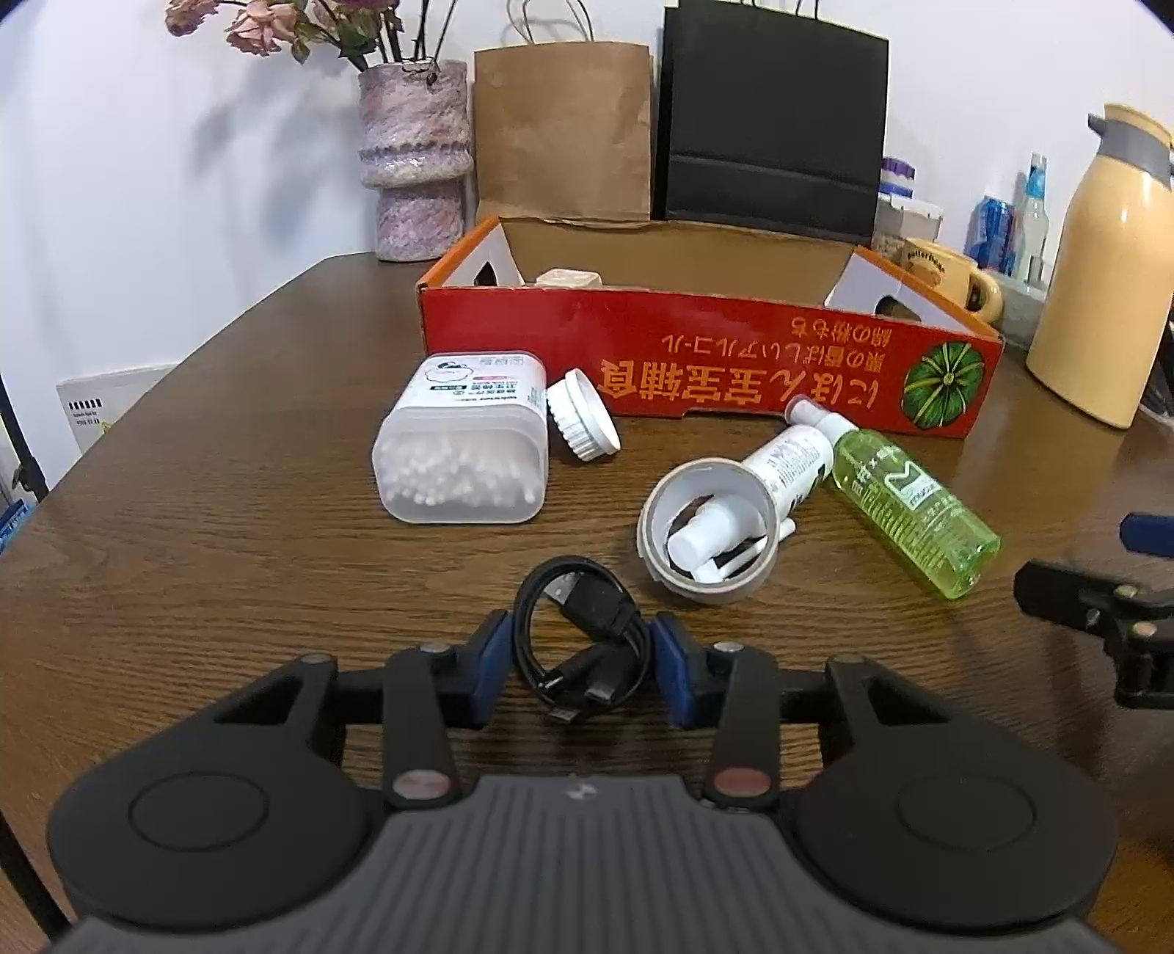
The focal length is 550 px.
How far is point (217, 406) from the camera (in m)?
0.300
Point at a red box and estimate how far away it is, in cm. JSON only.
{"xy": [706, 316], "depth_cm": 24.6}
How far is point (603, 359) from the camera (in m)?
0.262
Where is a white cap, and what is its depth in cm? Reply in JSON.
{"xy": [580, 415], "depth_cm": 22.6}
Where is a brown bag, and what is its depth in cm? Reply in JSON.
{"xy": [560, 114], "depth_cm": 51.5}
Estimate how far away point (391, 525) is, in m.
0.214
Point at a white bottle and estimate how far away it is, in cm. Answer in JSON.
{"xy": [797, 459], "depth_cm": 21.1}
